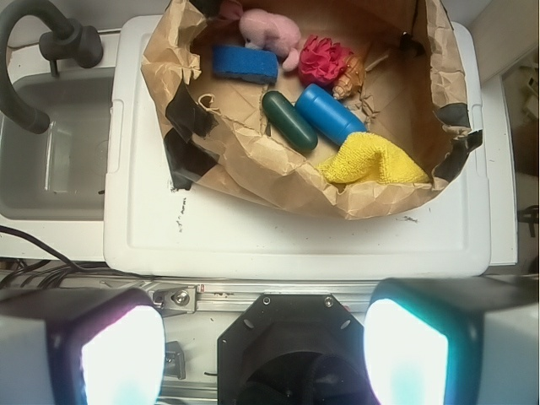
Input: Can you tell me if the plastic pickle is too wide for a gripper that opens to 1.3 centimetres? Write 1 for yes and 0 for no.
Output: 1
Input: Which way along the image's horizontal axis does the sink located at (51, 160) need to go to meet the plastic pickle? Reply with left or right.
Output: right
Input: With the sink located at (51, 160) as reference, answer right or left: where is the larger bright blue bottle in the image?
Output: right
